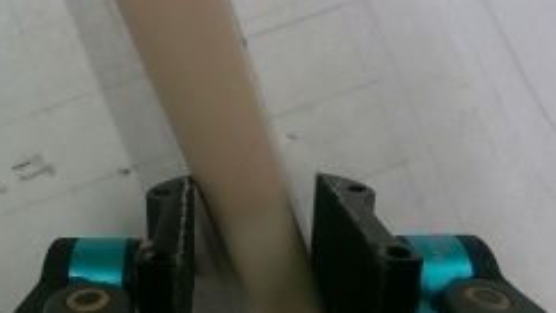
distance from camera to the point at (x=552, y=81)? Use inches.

About 5.0 inches from the camera.

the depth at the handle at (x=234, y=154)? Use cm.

It's 9.3 centimetres away.

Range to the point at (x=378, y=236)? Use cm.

I'd say 7.3 centimetres.

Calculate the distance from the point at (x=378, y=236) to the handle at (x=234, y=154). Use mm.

Straight line: 32 millimetres.

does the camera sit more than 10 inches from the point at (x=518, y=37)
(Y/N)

N

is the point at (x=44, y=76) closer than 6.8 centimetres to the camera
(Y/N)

N

